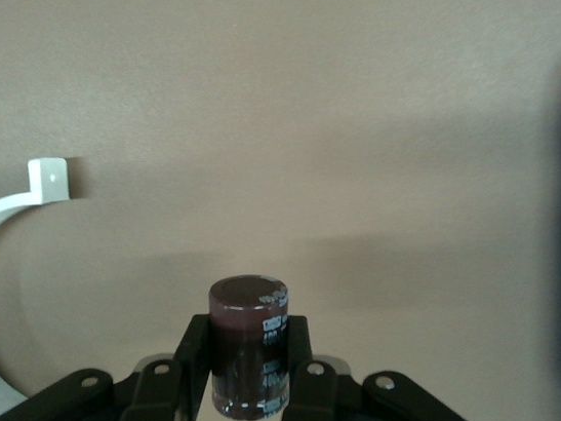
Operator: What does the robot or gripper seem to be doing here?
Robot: It seems to be gripping a small dark cylindrical part, perhaps to move or place it.
Operator: Find the distance between the spot at [510, 76] and the camera.
Robot: Around 0.219 metres
Operator: How far from the capacitor at [247, 346] is the spot at [223, 293]?
Robot: Around 0.021 metres
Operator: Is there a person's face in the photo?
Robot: No, there isn't.
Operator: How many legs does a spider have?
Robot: A spider has eight legs.
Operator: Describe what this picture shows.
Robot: A black gripper holds a dark, shiny cylinder with pale printing on it in front of a plain beige surface, with part of a white object at the left edge.
